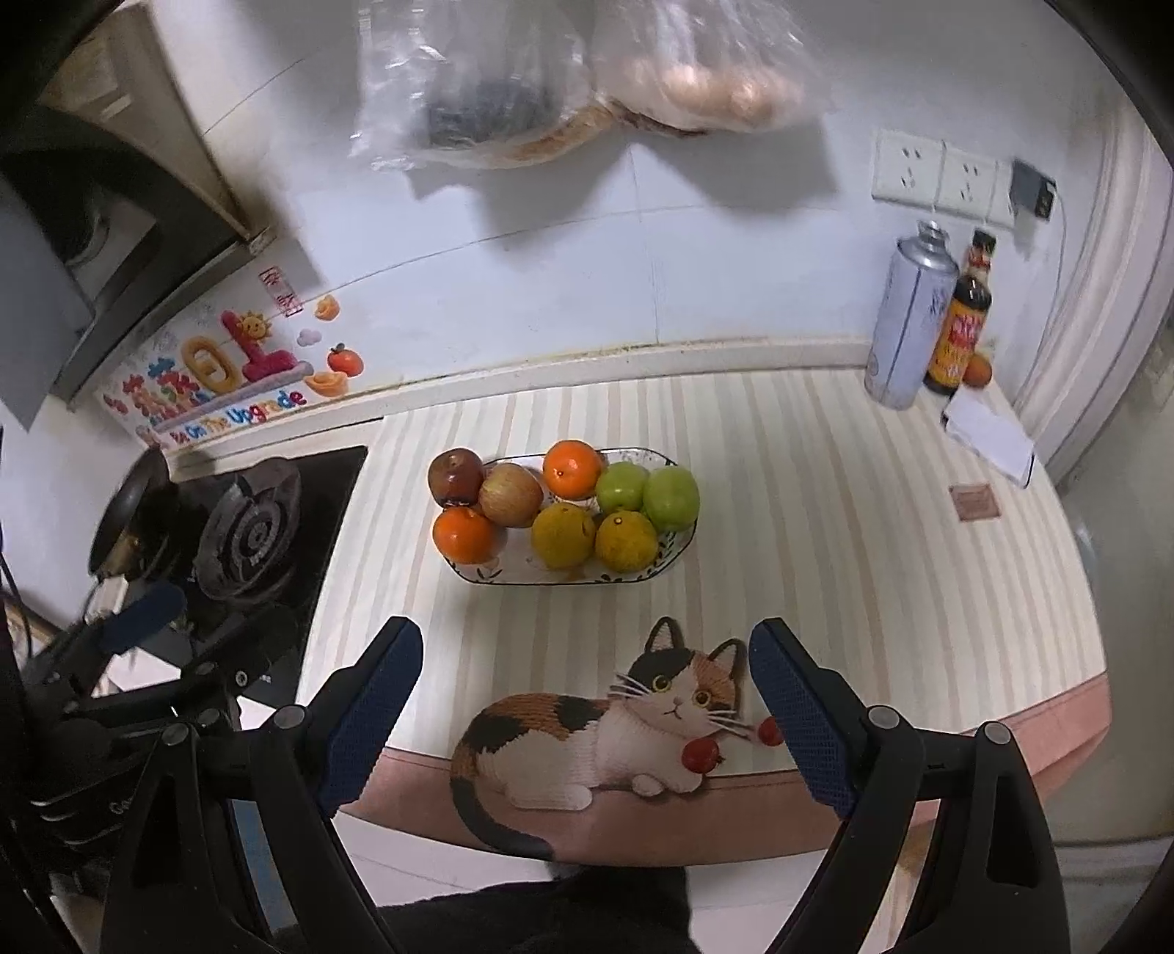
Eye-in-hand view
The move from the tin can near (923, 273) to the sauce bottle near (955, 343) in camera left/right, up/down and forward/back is 12.1 cm right, 3.6 cm down and 7.9 cm forward.
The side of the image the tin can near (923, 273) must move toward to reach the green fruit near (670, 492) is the left.
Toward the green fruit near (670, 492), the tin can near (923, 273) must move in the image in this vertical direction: down.
